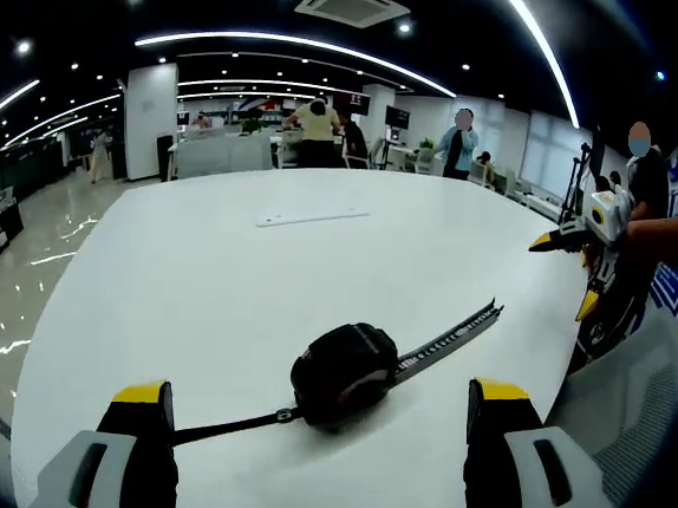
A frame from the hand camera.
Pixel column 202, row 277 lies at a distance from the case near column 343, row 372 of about 27.7 cm.
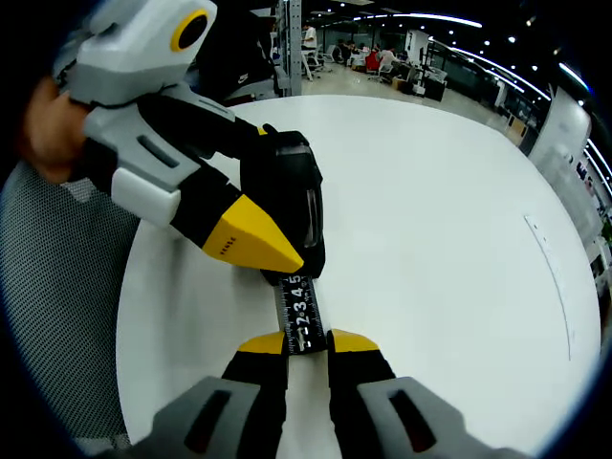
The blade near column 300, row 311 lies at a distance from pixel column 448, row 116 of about 68.7 cm.
